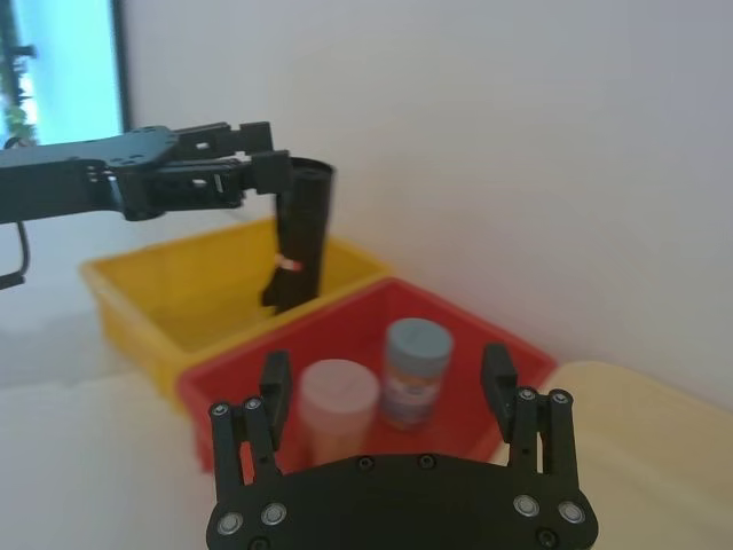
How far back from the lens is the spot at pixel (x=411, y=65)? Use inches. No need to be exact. 17 in
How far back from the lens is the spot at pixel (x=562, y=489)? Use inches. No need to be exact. 4 in
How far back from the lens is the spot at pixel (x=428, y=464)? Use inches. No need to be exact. 4 in
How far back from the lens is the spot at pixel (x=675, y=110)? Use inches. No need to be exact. 12 in
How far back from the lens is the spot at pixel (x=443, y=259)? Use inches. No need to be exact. 18 in
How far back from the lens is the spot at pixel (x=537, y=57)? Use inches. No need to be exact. 14 in
